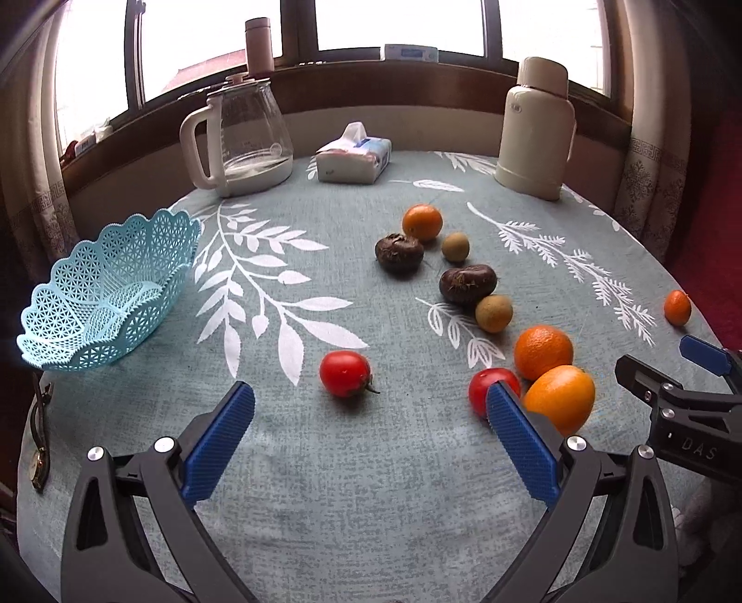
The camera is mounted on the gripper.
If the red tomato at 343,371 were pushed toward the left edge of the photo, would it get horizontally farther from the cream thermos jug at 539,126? Yes.
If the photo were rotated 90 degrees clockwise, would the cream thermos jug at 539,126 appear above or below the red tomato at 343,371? Below.
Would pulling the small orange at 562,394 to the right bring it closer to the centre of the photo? No.
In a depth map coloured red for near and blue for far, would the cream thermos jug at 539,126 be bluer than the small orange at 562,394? Yes.
